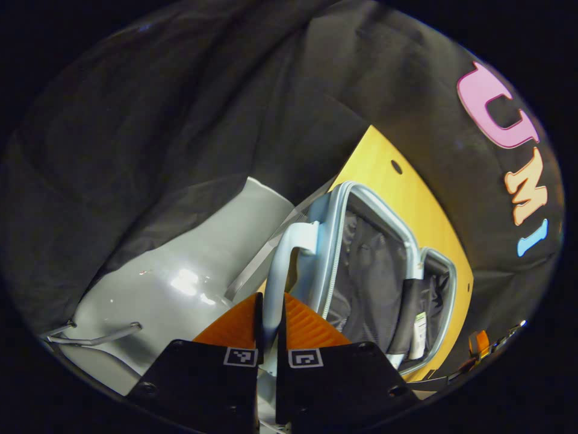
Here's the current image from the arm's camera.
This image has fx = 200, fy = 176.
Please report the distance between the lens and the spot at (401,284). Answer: Approximately 262 millimeters.
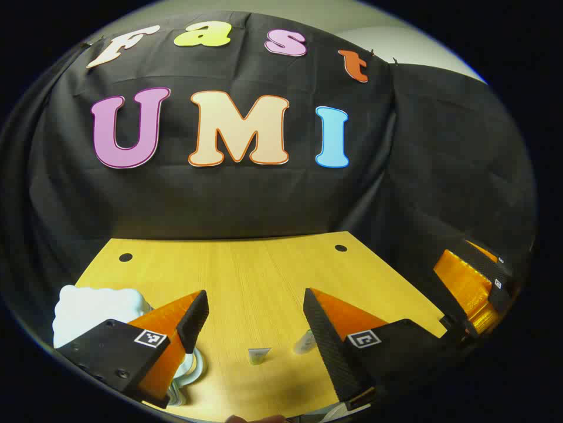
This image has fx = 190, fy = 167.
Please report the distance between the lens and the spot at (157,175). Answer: Approximately 546 millimeters.
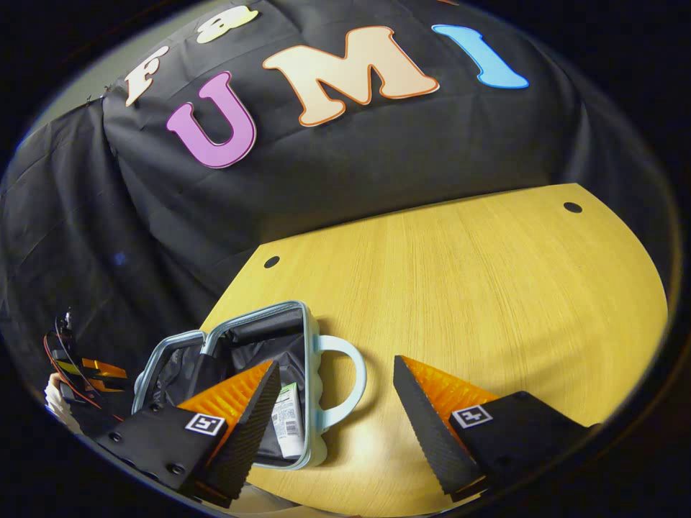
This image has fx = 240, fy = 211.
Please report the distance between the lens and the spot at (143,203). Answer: Approximately 627 millimeters.
